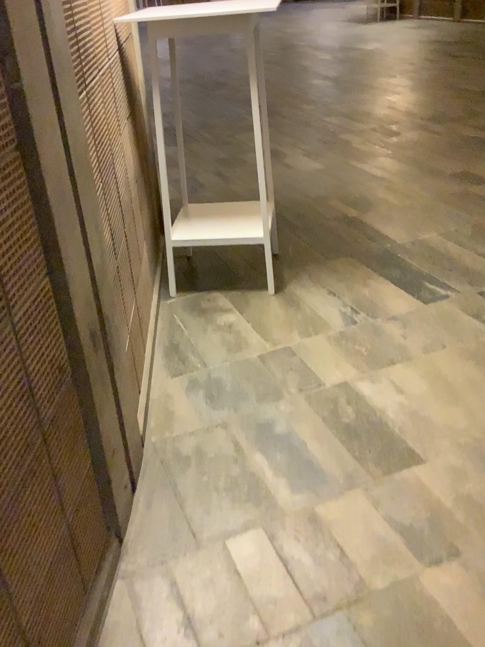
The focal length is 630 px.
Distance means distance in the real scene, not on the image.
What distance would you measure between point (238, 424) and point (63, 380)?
0.86 m

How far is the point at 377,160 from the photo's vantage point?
441 cm

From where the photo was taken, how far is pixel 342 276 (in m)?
2.96

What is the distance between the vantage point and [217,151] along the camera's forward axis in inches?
187

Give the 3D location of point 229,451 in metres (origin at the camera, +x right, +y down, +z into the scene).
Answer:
(-0.04, 0.40, 1.98)

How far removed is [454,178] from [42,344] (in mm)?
3415

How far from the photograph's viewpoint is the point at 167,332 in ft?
8.65

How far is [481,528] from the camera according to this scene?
65.7 inches

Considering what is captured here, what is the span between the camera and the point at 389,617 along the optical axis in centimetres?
147

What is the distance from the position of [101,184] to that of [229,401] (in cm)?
86

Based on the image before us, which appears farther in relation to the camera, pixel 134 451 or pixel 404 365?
pixel 404 365

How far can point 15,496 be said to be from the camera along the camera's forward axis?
3.64ft

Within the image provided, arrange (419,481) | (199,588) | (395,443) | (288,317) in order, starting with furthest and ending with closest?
(288,317)
(395,443)
(419,481)
(199,588)

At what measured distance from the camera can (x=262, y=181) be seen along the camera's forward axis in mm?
2918

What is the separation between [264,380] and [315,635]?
988mm

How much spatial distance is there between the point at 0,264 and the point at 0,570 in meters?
0.51

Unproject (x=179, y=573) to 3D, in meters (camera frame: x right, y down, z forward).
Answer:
(-0.16, 0.63, 1.60)

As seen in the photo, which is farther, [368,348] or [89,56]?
[368,348]

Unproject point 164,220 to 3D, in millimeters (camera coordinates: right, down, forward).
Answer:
(-345, -455, 2753)

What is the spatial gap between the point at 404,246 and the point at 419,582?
198 cm

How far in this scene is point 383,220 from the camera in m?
3.53

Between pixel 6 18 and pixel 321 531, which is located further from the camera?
pixel 321 531

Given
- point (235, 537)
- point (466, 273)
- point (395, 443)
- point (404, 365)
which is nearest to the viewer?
point (235, 537)
